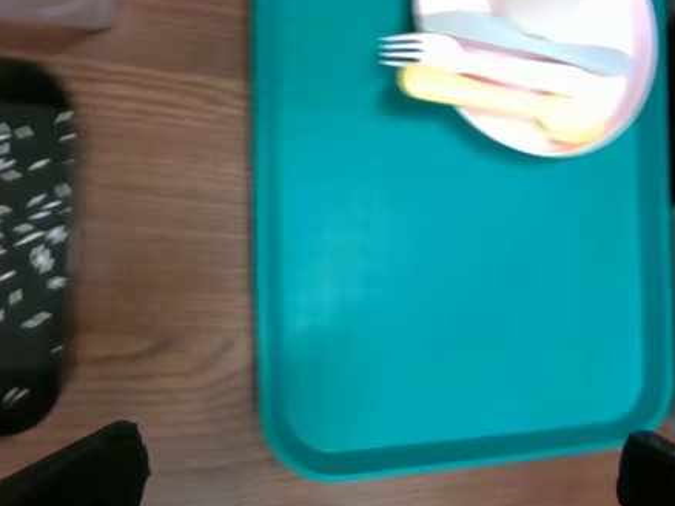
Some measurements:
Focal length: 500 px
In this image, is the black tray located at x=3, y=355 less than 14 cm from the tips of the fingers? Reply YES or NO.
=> NO
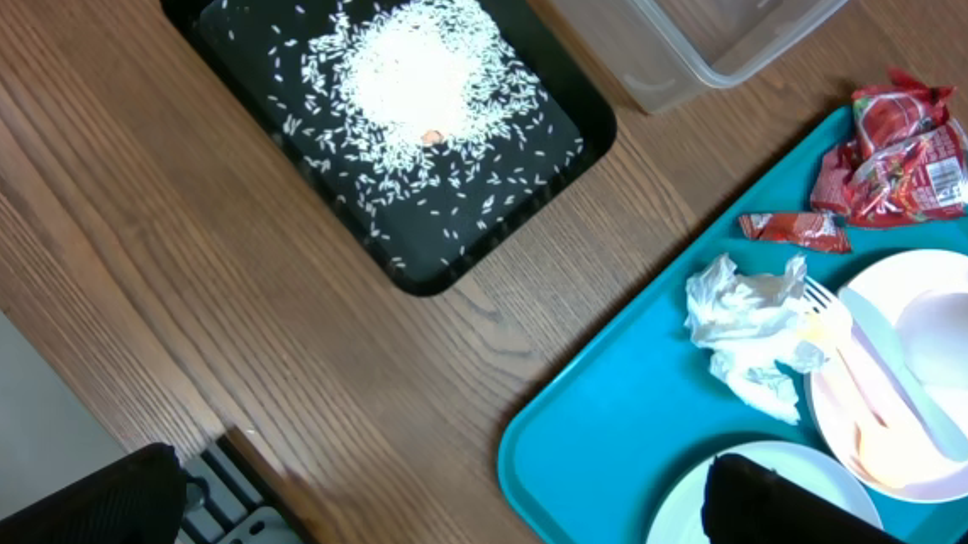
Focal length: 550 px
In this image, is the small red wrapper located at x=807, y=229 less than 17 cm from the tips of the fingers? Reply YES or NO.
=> NO
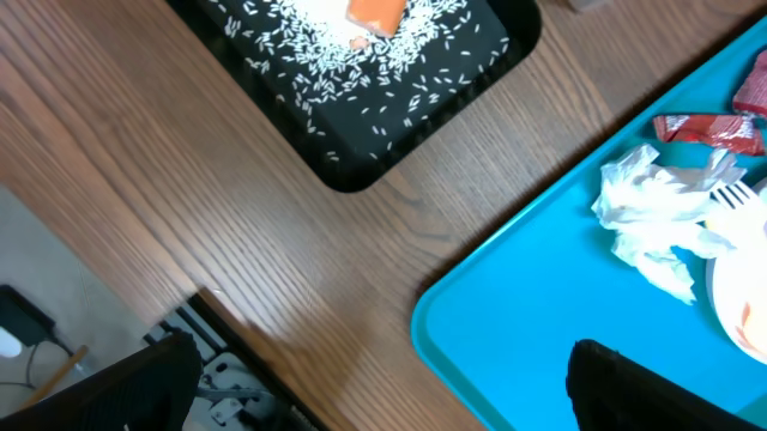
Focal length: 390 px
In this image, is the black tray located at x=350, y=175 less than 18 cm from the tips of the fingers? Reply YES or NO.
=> NO
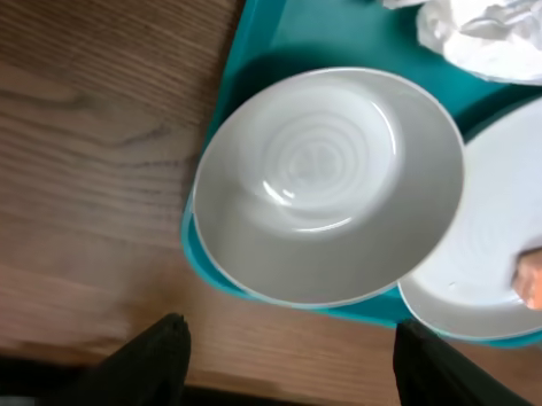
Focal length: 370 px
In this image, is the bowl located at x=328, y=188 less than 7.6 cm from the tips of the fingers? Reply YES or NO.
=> NO
